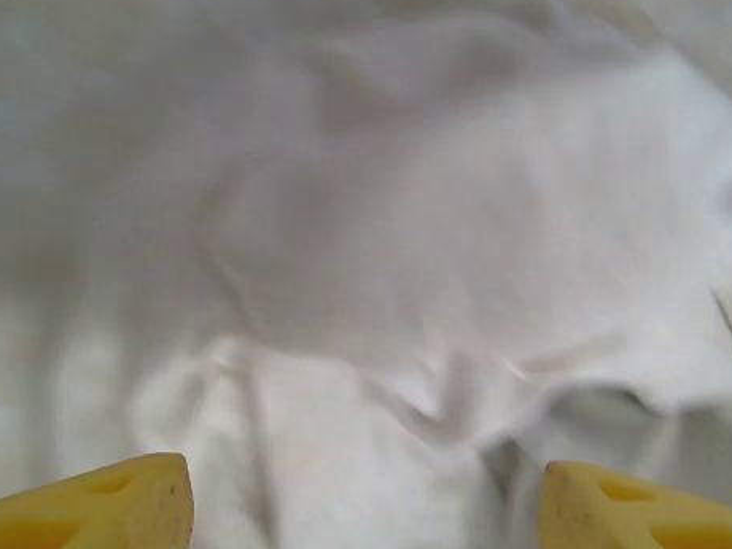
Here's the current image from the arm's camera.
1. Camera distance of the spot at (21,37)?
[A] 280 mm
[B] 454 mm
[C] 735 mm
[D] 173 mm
[D] 173 mm
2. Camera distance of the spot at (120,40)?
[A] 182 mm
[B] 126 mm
[A] 182 mm
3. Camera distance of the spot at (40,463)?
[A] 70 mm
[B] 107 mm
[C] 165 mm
[C] 165 mm
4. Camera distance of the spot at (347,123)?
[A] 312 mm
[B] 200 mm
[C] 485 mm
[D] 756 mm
[B] 200 mm
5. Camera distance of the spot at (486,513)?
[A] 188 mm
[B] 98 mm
[A] 188 mm
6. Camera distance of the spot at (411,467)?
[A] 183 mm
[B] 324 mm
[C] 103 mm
[A] 183 mm
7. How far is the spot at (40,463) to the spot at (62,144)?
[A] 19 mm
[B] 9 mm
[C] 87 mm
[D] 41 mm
[C] 87 mm
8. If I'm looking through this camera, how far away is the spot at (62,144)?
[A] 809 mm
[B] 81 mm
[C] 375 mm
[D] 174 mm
[D] 174 mm
